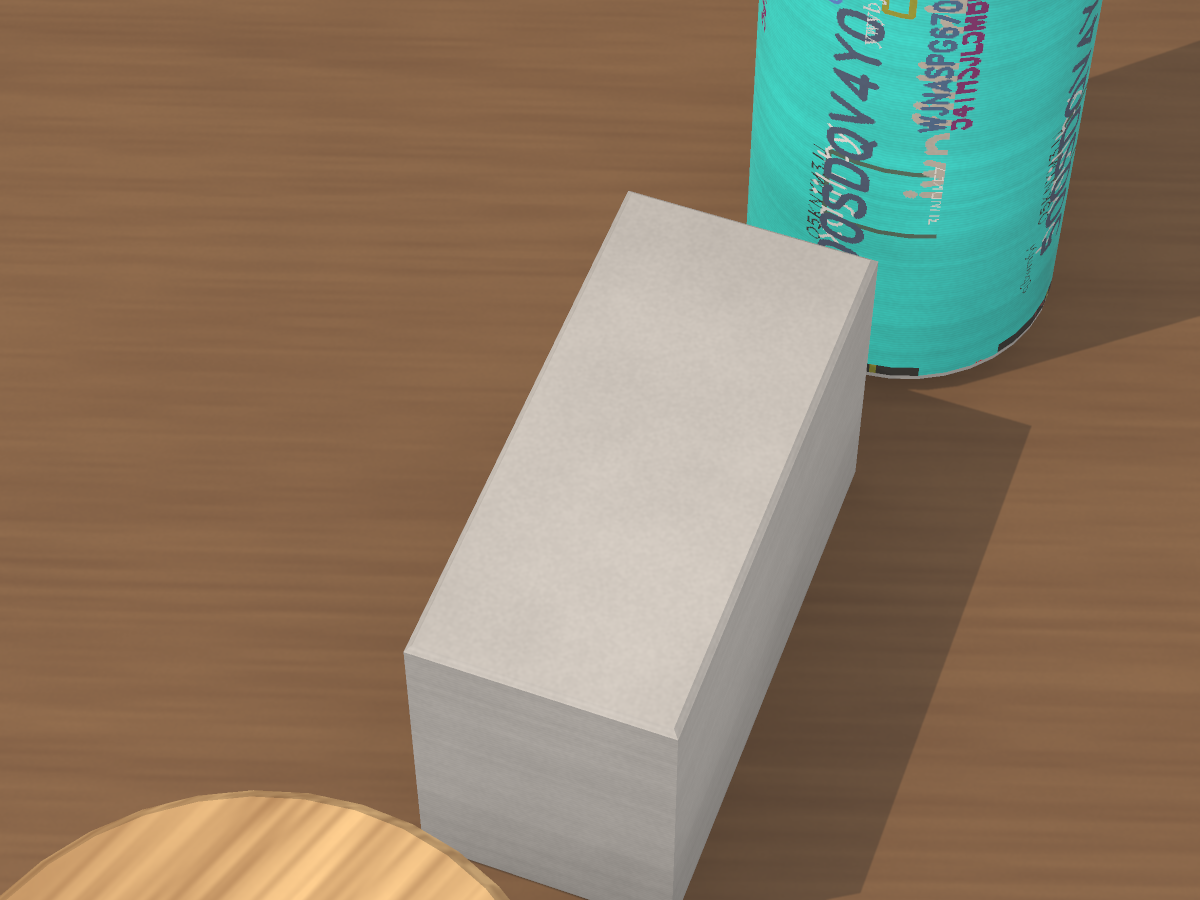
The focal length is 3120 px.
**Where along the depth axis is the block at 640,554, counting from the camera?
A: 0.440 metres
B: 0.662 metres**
A: 0.440 metres

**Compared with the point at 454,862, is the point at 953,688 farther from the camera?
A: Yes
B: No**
A: Yes

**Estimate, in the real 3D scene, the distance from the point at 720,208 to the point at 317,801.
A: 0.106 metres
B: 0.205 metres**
B: 0.205 metres

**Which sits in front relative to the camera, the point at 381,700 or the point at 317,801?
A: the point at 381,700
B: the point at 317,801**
B: the point at 317,801

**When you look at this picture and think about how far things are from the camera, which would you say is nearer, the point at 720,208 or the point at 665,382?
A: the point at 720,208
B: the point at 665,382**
B: the point at 665,382

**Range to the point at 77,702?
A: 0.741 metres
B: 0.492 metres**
B: 0.492 metres

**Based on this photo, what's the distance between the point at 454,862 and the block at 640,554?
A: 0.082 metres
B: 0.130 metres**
A: 0.082 metres

